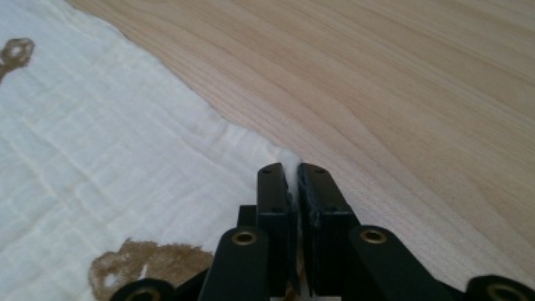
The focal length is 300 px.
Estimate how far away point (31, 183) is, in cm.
12.7
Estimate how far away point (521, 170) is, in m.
0.122
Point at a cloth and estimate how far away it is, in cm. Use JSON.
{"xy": [114, 167], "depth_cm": 12.9}
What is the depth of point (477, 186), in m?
0.119
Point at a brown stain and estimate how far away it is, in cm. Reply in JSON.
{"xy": [170, 262], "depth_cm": 11.1}
